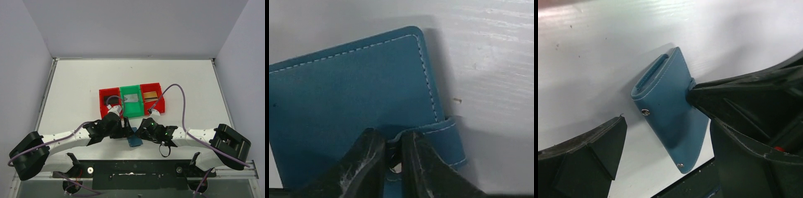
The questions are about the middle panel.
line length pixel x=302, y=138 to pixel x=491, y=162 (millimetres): 84
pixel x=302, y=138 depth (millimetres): 161
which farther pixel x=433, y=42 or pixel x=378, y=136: pixel x=433, y=42
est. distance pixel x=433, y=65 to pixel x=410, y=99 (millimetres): 20
